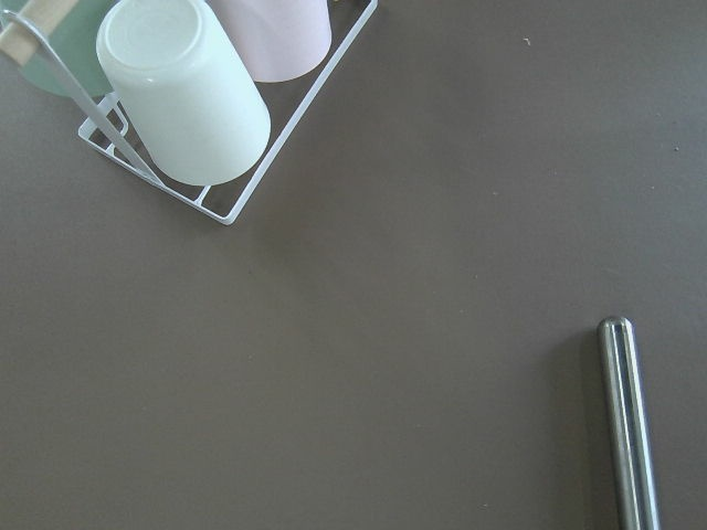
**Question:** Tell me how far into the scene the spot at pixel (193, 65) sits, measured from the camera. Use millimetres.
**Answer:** About 236 millimetres

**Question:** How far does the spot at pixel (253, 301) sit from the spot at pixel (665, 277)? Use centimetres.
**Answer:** About 31.2 centimetres

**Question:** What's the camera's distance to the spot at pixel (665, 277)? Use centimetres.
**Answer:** About 39.1 centimetres

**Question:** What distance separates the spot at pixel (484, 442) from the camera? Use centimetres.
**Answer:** About 36.1 centimetres

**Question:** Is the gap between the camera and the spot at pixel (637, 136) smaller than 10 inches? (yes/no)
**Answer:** No

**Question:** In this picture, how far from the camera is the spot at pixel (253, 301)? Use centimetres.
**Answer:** About 37.6 centimetres

